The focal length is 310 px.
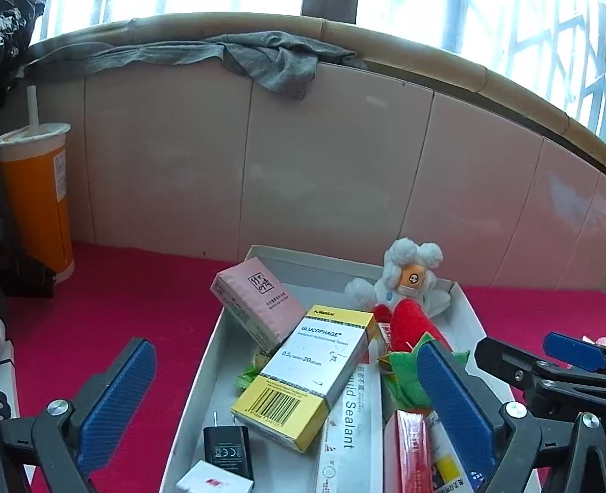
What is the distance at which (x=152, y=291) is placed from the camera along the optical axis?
0.988 feet

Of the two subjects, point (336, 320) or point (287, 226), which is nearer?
point (336, 320)

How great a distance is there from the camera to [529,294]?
16.92 inches

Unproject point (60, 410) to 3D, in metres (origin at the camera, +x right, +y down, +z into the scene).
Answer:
(-0.063, 0.043, 0.056)

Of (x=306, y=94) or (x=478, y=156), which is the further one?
(x=478, y=156)

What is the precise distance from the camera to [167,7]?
1.256 feet

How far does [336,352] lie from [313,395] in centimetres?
3.7

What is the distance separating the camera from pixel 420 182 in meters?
0.35

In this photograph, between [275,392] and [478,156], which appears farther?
[478,156]

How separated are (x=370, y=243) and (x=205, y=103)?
248 millimetres

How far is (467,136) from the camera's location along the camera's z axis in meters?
0.32

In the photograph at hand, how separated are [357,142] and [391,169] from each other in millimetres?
51

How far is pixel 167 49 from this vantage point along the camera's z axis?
25.1cm

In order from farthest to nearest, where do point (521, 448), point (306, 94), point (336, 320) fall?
point (306, 94), point (336, 320), point (521, 448)

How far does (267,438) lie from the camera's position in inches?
7.44

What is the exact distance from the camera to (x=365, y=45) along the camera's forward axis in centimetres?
29.3

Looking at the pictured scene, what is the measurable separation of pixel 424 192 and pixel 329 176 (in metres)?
0.12

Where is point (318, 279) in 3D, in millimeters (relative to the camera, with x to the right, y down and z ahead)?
(17, 37, 351)

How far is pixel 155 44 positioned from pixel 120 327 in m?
0.29

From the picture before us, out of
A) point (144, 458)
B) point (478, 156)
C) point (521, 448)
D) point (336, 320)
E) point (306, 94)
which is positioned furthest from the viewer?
point (478, 156)

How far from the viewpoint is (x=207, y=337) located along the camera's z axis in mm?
266

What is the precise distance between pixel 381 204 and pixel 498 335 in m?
0.23

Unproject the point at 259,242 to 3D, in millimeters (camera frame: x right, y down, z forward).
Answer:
(-51, -5, 368)
